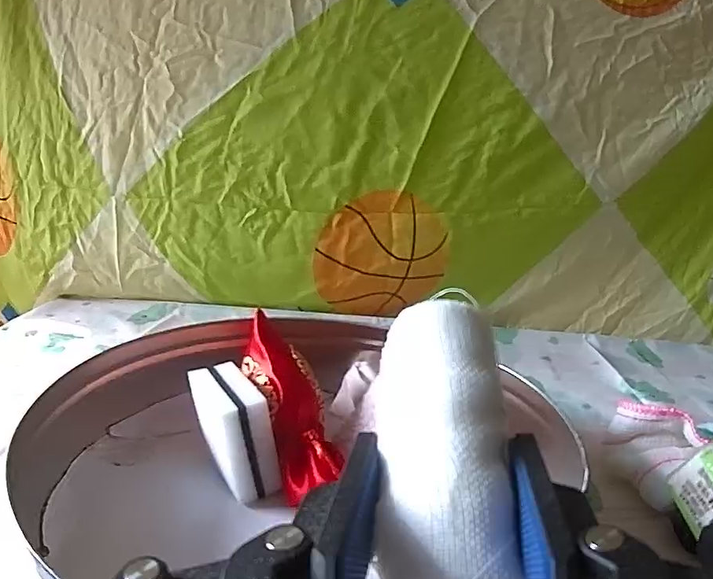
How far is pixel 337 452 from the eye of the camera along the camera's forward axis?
231 mm

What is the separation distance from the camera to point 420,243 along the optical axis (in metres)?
0.515

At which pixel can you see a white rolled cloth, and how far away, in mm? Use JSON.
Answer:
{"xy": [443, 403], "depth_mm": 108}

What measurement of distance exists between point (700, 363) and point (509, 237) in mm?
289

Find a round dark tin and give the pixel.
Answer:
[25,458]

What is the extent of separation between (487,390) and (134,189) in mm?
515

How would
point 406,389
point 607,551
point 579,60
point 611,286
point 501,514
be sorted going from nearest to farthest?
point 607,551, point 501,514, point 406,389, point 579,60, point 611,286

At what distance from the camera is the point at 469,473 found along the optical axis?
0.095 meters

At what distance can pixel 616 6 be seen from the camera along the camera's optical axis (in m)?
0.420

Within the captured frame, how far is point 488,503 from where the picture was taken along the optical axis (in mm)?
92

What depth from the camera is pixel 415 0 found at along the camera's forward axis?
439 mm

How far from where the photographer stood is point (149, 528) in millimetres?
204

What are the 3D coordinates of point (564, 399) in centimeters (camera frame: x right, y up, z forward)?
(17.8, -9.4, 37.9)

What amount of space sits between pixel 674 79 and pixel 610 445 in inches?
17.61

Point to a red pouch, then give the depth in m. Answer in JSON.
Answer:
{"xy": [293, 418], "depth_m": 0.239}

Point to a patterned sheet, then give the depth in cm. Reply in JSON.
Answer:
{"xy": [378, 64], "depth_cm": 46.0}

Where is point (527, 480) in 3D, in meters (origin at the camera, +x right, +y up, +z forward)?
(0.035, -0.040, 0.091)

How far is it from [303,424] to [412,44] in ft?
1.296

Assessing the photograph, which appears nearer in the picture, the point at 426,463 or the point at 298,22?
the point at 426,463

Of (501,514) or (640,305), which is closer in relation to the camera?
(501,514)

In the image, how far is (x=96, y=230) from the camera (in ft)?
1.735
